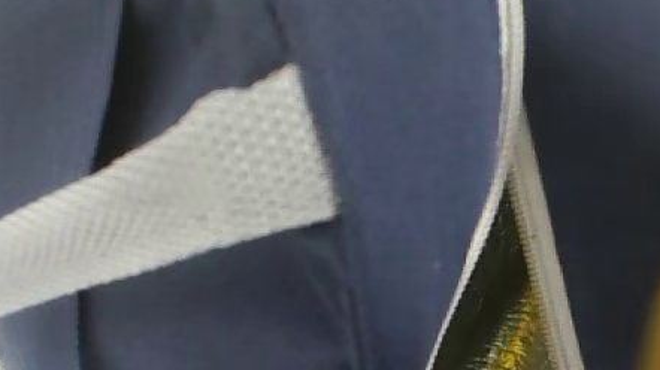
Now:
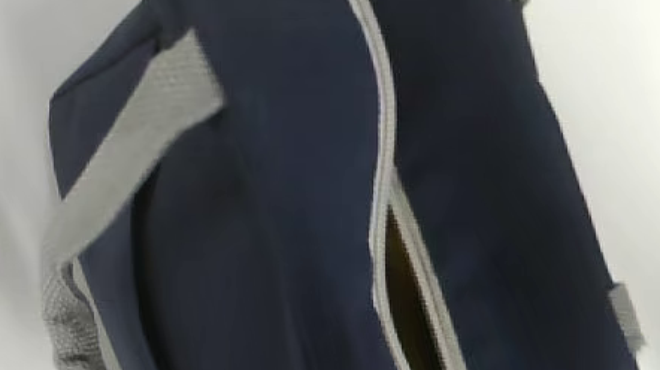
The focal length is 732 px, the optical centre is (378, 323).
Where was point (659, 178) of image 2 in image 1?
out of view
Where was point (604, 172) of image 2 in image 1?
out of view
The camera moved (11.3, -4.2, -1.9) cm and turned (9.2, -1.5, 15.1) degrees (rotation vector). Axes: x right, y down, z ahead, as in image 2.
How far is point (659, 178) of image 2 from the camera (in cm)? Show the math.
Same point in image 1: out of view, so can't triangulate
Estimated depth ≈ 50.1 cm
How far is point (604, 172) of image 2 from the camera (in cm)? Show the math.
Same point in image 1: out of view, so can't triangulate
Estimated depth ≈ 48.4 cm
